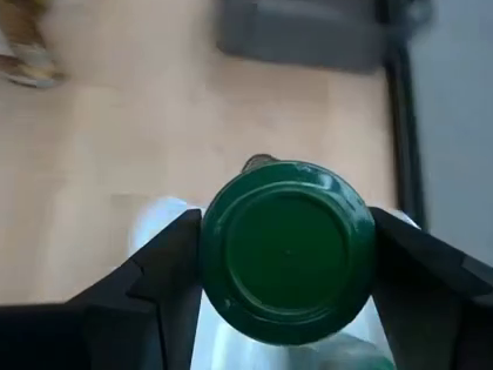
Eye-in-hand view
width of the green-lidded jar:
1.6 inches
